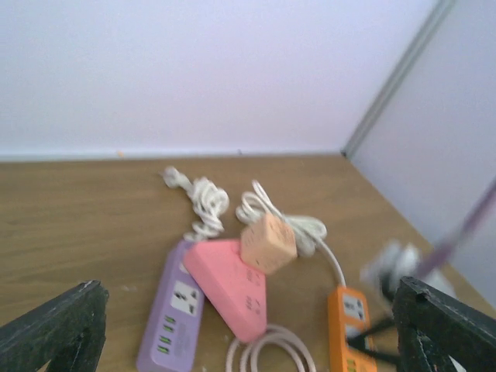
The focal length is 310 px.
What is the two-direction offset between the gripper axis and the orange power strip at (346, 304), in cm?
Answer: right: 14.4, then down: 26.7
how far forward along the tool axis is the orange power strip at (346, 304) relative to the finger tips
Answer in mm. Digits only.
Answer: 253
